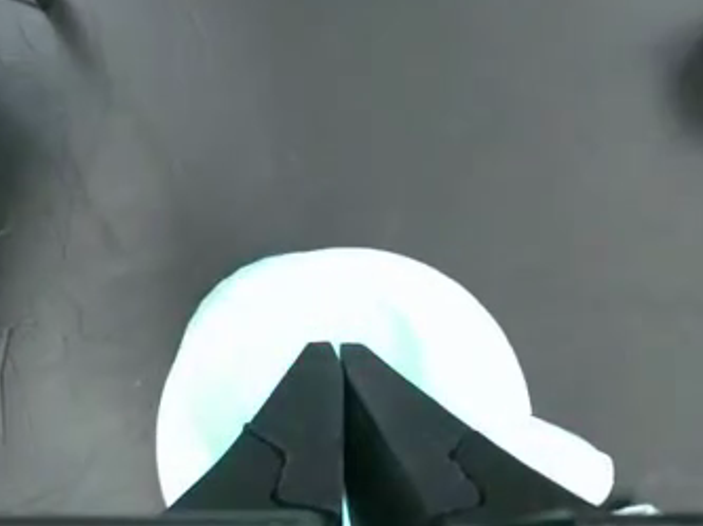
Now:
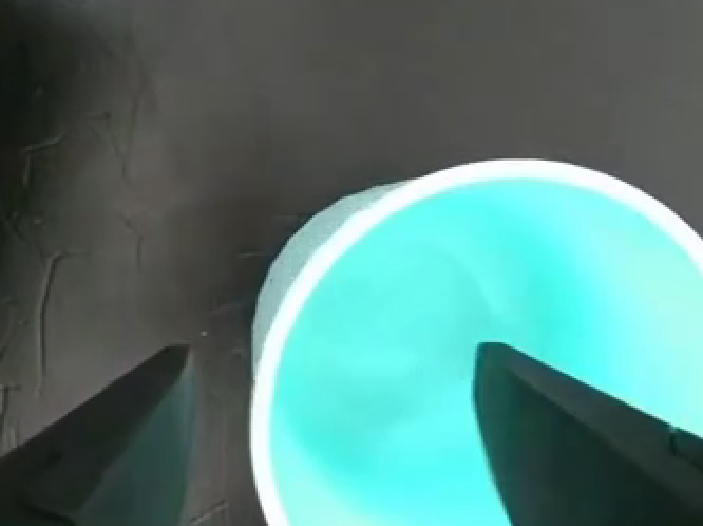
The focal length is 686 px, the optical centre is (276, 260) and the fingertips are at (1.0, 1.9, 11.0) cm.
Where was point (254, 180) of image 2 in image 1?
[174, 254]
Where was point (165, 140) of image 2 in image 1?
[98, 225]
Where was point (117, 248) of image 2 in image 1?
[61, 317]
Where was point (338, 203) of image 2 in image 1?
[239, 272]
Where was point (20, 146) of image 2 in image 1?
out of view
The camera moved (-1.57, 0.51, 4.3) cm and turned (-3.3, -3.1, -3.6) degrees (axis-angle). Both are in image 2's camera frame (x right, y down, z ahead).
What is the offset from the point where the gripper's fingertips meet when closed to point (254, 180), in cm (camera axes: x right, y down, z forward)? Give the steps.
In image 1: (174, 254)
Lens distortion: small
Corrected for the turn = (174, 254) rotated by (3.3, 3.1, 3.6) degrees = (213, 209)
Shift in x = 213 − 254 = -41 px
Pixels from centre = 213 − 276 = -63 px
Depth = (focal length × move right − pixels from centre × move ahead) / shift = (686 × (-1.57) − (-63) × 4.3) / (-41) = (-1077.02 − (-270.9)) / (-41) = -806.12 / (-41) = 19.7 cm
Right of the camera = (x − centre x) × depth / focal length = (254 − 276) × 19.7 / 686 = -0.6 cm
Down from the camera = (y − centre y) × depth / focal length = (180 − 260) × 19.7 / 686 = -2.3 cm
Offset = (right, down, depth) − fingertips = (-0.6, -2.3, 19.7) − (1.0, 1.9, 11.0) = (-1.6, -4.2, 8.7) cm
Between the fingers? no
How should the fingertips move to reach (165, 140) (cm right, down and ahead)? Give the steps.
In image 1: (98, 225)
Lens distortion: small
Corrected for the turn = (98, 225) rotated by (3.3, 3.1, 3.6) degrees = (140, 176)
Shift in y = 176 − 140 = 36 px
Pixels from centre = 176 − 260 = -84 px
Depth = (focal length × move down − pixels from centre × move ahead) / shift = (686 × 0.51 − (-84) × 4.3) / 36 = (349.86 − (-361.2)) / 36 = 711.06 / 36 = 19.8 cm
Right of the camera = (x − centre x) × depth / focal length = (165 − 276) × 19.8 / 686 = -3.2 cm
Down from the camera = (y − centre y) × depth / focal length = (140 − 260) × 19.8 / 686 = -3.5 cm
Offset = (right, down, depth) − fingertips = (-3.2, -3.5, 19.8) − (1.0, 1.9, 11.0) = (-4.2, -5.4, 8.8) cm
Between the fingers? no
